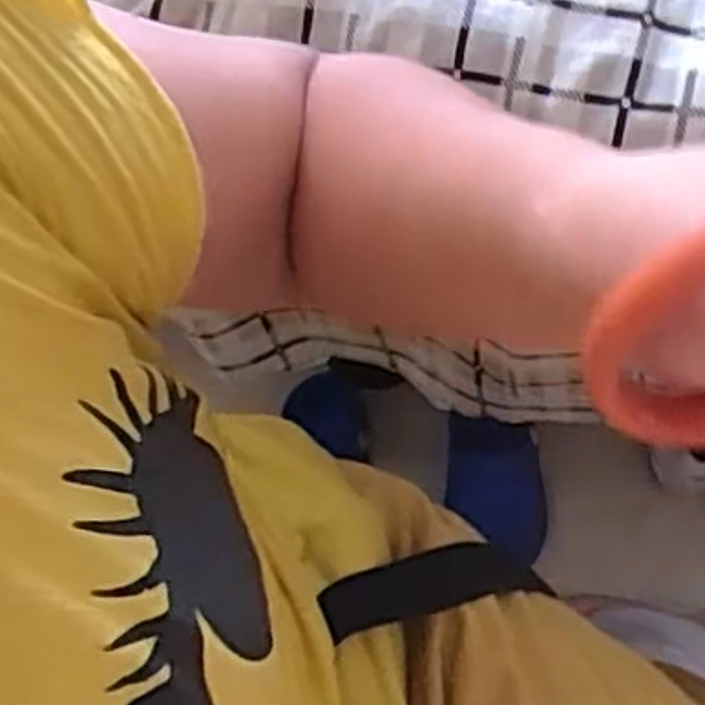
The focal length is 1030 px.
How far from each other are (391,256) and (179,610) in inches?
4.59

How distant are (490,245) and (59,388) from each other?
11.0 cm

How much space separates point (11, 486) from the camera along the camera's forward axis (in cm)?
25.1

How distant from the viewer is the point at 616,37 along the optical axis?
0.401 meters

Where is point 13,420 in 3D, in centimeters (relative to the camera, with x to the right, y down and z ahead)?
(-7.5, 1.4, 25.2)

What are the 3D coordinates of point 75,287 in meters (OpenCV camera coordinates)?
(-0.068, -0.018, 0.272)

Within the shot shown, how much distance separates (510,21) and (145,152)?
0.194 meters

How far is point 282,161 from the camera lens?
355mm

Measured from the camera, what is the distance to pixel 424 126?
0.995 ft

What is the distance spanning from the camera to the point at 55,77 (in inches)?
10.50

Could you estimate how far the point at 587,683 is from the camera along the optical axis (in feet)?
1.548

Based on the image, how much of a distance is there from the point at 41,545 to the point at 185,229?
0.091 meters

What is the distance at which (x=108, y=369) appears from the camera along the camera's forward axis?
0.930 feet

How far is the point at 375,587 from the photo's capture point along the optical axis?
45.1 centimetres

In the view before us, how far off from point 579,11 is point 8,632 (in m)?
0.307

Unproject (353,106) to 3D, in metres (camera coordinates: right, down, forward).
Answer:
(0.000, -0.081, 0.333)

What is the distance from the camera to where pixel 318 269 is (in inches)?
14.15
